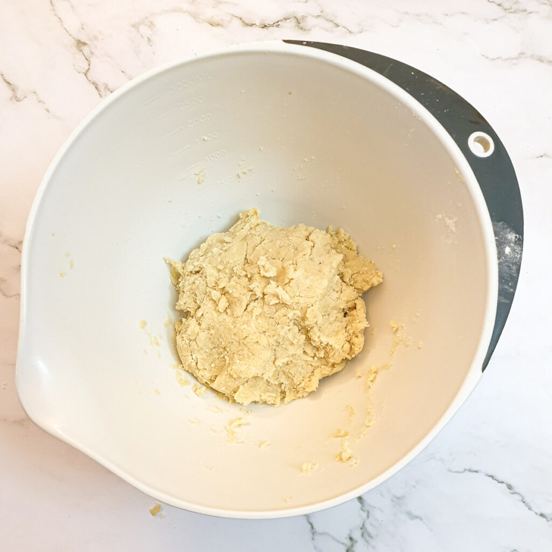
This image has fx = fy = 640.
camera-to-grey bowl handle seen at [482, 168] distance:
13.1 inches
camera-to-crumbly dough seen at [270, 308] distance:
14.9 inches
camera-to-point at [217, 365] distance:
15.0 inches
